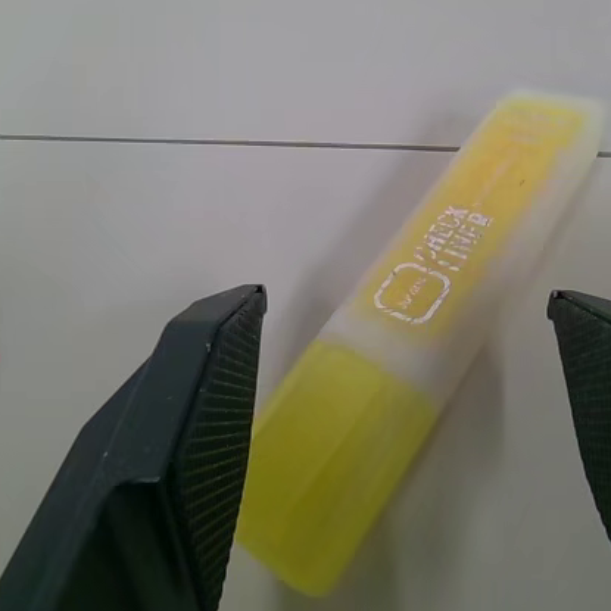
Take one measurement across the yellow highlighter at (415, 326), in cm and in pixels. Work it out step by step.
True span: about 2.7 cm
Opposite edges: (354, 289), (472, 362)
Span in the image = sqrt((472 - 354)^2 + (362 - 289)^2) = 139 px
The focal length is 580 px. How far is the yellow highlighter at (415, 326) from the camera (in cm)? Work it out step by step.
Depth = focal length * true span / span in the image = 580 * 2.7 / 139 = 11.3 cm
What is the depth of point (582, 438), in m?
0.09
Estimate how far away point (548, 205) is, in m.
0.13
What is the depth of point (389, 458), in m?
0.10
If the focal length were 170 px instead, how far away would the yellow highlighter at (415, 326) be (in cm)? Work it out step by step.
Depth = focal length * true span / span in the image = 170 * 2.7 / 139 = 3.3 cm
